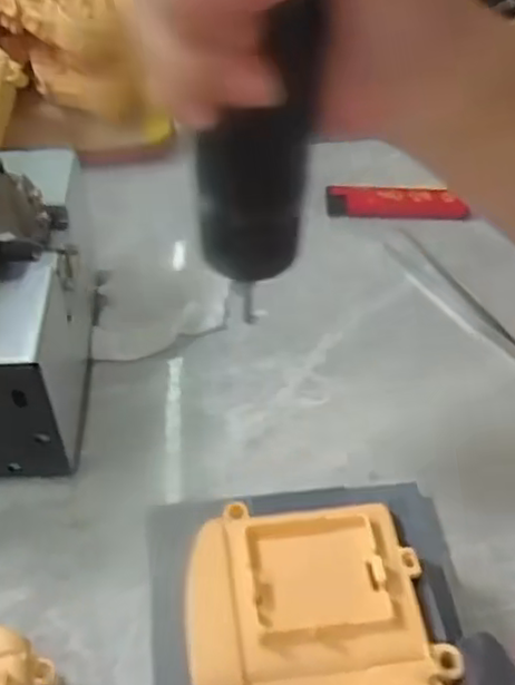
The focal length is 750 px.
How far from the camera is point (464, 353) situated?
0.36 meters

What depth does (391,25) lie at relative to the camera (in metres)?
0.17

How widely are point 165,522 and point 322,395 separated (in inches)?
3.70

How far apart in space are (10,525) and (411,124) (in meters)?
0.22

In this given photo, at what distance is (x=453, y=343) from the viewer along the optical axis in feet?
1.21

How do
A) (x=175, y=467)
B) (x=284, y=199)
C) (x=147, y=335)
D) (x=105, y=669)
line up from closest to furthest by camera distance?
(x=284, y=199) → (x=105, y=669) → (x=175, y=467) → (x=147, y=335)

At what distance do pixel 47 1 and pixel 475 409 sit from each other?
0.33m

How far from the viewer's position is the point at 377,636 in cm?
22.4

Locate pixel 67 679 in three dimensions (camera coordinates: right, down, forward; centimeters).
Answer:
(-6.7, 11.8, 26.9)

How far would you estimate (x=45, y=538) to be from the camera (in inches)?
11.79

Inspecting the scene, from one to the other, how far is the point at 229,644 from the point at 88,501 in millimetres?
108

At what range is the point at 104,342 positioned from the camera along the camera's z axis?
1.167 feet

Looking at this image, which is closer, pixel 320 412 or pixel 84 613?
pixel 84 613

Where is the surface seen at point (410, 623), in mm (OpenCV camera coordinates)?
(44, 81, 227)

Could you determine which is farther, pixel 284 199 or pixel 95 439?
pixel 95 439

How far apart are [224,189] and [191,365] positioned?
15.4 cm

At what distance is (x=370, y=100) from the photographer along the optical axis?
0.665ft

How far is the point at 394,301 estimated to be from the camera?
0.39 m

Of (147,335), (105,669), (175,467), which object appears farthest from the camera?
(147,335)

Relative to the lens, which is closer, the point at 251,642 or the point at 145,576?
the point at 251,642

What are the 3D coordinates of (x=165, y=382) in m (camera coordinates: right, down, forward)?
(-0.043, 0.018, 0.348)

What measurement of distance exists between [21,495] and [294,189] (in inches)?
7.05

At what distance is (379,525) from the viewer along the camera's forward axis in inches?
9.62
